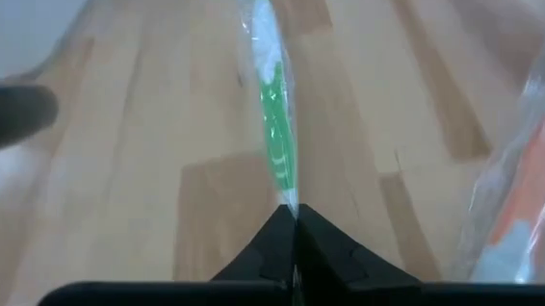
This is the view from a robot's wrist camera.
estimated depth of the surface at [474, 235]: 4.2 in.
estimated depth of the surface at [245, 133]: 6.2 in.
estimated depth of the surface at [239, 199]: 5.4 in.
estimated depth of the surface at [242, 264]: 2.5 in.
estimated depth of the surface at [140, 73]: 8.2 in.
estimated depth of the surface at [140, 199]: 6.0 in.
